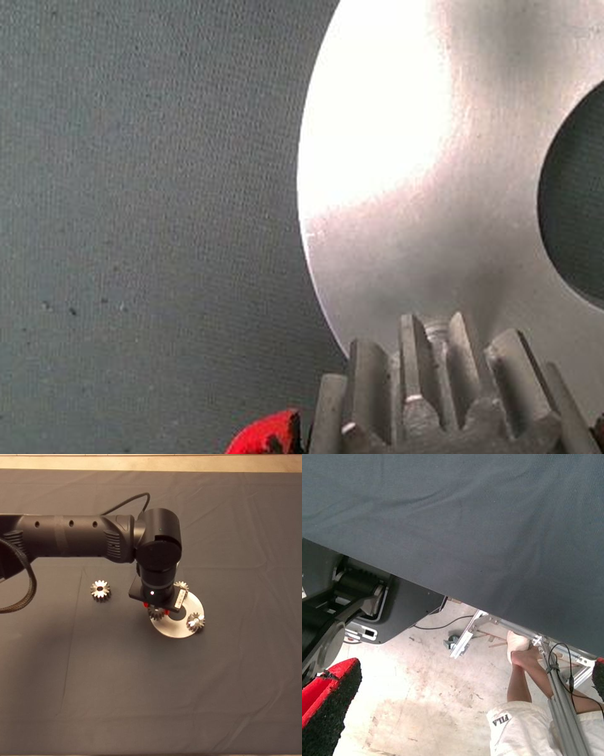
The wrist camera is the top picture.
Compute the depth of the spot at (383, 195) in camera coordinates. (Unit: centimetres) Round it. It's about 12 centimetres away.
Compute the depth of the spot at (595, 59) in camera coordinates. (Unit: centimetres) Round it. It's about 11 centimetres away.
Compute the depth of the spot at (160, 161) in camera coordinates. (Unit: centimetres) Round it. It's about 13 centimetres away.
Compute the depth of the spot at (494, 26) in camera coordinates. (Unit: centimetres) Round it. It's about 11 centimetres away.
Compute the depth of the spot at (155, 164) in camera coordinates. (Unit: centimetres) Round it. It's about 13 centimetres away.
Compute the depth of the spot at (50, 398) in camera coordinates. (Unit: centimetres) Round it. It's about 15 centimetres away.
